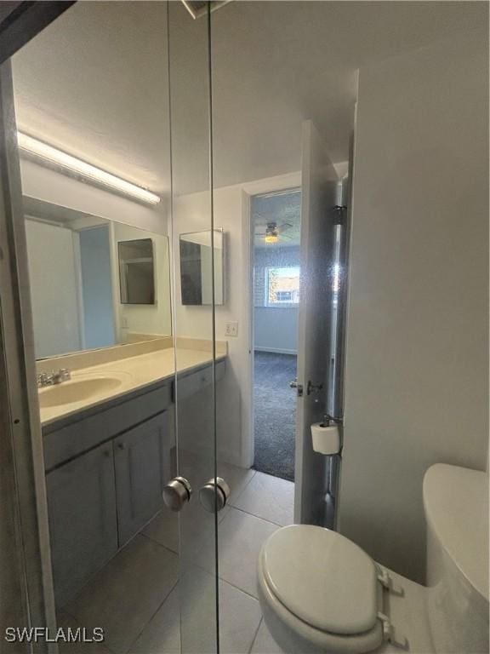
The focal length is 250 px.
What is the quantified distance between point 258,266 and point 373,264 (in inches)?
41.7

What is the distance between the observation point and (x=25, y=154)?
1.19 metres

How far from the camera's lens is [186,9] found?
641 millimetres

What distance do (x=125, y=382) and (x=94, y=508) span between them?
548 mm

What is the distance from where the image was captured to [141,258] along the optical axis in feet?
5.94

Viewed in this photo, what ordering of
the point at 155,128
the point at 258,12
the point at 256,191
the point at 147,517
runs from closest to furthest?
1. the point at 258,12
2. the point at 155,128
3. the point at 147,517
4. the point at 256,191

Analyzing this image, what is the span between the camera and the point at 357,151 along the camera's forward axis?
91 centimetres

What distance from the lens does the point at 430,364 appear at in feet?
2.82

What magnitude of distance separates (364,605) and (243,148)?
1.83 metres

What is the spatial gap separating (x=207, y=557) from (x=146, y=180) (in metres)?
1.90

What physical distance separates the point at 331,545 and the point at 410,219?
1.11 m

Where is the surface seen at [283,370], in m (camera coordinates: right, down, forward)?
(0.48, 0.55, 3.18)

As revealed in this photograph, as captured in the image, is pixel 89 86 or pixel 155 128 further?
pixel 155 128

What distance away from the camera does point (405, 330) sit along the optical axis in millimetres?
885

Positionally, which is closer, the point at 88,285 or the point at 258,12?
the point at 258,12

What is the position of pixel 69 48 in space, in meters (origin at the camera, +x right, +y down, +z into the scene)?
(-0.54, -0.85, 0.78)

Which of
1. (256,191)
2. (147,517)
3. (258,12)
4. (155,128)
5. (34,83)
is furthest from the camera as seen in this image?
(256,191)

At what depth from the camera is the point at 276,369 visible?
316 cm

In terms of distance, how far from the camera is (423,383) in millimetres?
871

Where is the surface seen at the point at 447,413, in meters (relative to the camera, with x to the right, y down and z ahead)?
(0.67, 0.29, 0.85)

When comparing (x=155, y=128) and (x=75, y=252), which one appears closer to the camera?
(x=155, y=128)

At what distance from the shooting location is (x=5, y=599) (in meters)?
0.67

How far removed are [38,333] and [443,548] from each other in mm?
1724
